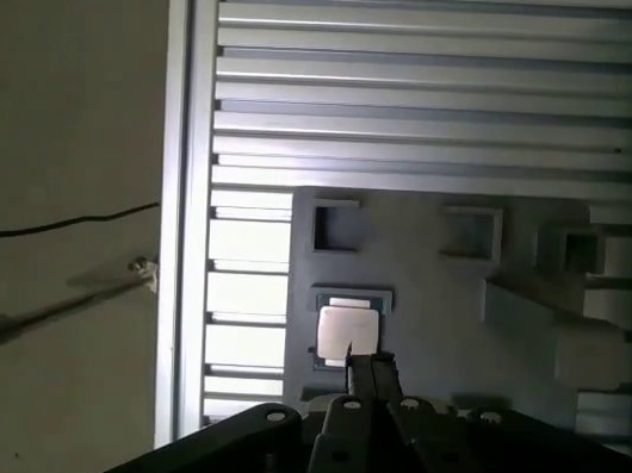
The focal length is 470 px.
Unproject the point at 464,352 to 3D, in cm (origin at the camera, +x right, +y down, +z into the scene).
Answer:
(10.9, 8.5, 34.4)

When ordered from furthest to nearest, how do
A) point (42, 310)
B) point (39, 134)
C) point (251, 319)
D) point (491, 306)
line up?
point (39, 134), point (42, 310), point (251, 319), point (491, 306)

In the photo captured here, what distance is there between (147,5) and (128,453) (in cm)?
112.4

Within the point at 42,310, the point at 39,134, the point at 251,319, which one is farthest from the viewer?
the point at 39,134

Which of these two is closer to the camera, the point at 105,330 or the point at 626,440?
the point at 626,440

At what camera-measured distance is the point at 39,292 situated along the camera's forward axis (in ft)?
3.920

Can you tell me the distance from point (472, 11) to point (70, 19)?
3.754ft

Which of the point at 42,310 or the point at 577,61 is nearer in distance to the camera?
the point at 577,61

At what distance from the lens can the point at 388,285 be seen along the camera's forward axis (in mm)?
343

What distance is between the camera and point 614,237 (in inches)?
13.36

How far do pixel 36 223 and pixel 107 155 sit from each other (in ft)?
0.811

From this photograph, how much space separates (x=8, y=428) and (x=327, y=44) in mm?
1355

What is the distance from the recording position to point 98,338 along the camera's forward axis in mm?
1200

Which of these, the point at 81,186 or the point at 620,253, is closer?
the point at 620,253

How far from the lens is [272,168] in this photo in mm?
350

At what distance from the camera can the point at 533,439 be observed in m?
0.104

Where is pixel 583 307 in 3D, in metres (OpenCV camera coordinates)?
(0.199, 0.053, 0.341)

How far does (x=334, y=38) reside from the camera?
1.125ft

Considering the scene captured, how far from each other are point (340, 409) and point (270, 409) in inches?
0.68

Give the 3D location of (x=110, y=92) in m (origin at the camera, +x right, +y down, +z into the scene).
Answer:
(-0.502, -0.352, 1.158)

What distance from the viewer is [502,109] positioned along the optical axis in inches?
13.34

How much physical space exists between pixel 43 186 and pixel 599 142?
1.218 metres

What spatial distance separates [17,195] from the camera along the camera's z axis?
1.181m
